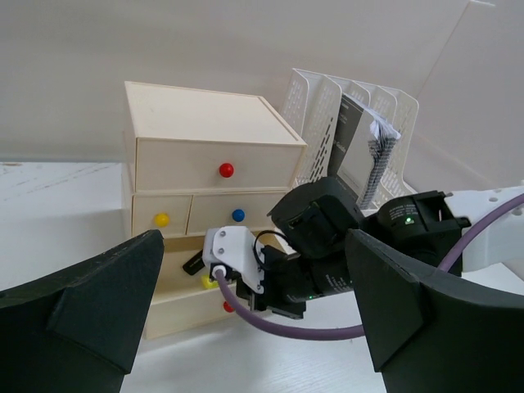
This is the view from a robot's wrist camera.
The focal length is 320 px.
how far ahead of the gripper tips is the red knob near (226, 169) along its axis
Report lengths in cm. Just the number.
=> 20.9
Are my finger tips less than 70 centimeters off from the yellow knob near (160, 219)? Write 1 for yes and 0 for no.
=> 1
